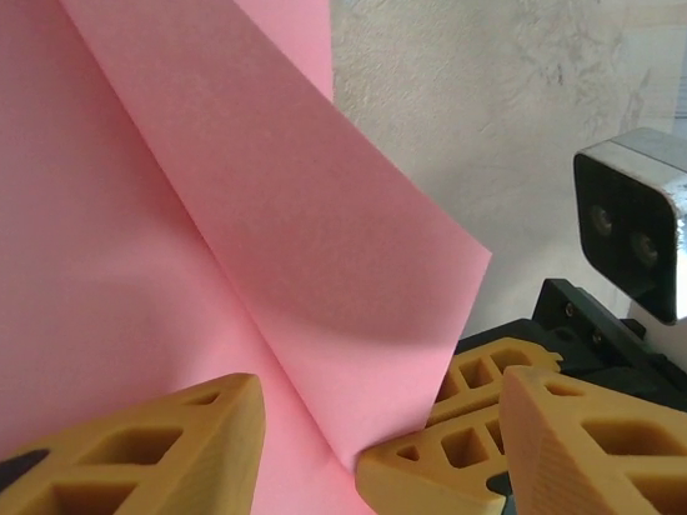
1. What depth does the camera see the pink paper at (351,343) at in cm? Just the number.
10.4
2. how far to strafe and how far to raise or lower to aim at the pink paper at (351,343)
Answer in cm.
0.6 left and 0.1 up
